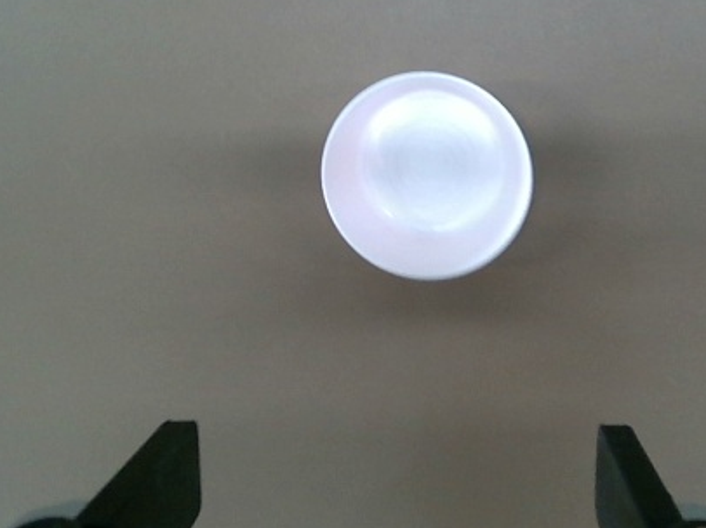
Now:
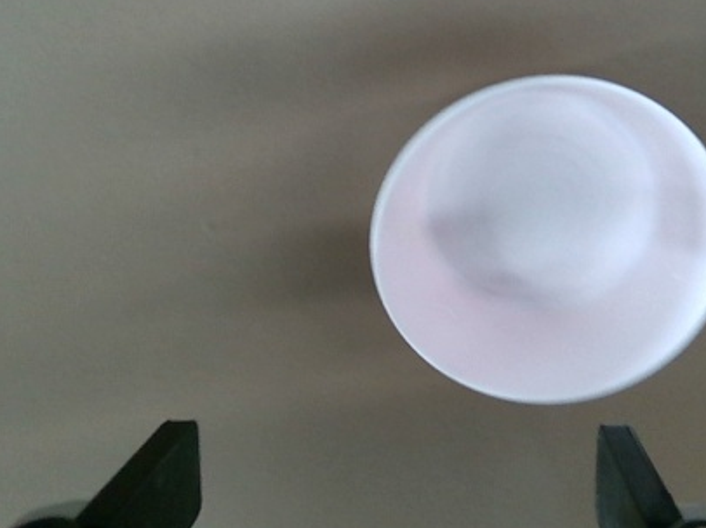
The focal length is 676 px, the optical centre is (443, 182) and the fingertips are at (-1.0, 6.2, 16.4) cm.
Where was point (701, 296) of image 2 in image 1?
[514, 218]
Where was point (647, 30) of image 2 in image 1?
[514, 71]
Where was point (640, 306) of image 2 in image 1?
[482, 231]
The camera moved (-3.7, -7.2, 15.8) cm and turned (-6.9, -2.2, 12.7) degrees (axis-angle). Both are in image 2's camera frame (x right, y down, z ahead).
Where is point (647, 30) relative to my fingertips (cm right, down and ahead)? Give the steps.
In image 1: (514, 71)
Lens distortion: small
With the camera's turn undone = (514, 71) rotated by (6.9, 2.2, -12.7) degrees = (506, -31)
Parallax in x = 506 - 647 = -141 px
Pixels from centre = 506 - 443 = 63 px
Depth = (focal length · move right - pixels from centre · move ahead) / parallax = (676 · (-3.7) - 63 · 15.8) / (-141) = (-2501.2 - 995.4) / (-141) = -3496.6 / (-141) = 24.8 cm
Right of the camera = (x - centre x) · depth / focal length = (647 - 443) · 24.8 / 676 = 7.5 cm
Down from the camera = (y - centre y) · depth / focal length = (30 - 182) · 24.8 / 676 = -5.6 cm
Offset = (right, down, depth) - fingertips = (7.5, -5.6, 24.8) - (-1.0, 6.2, 16.4) = (8.5, -11.8, 8.4) cm
Between the fingers? no
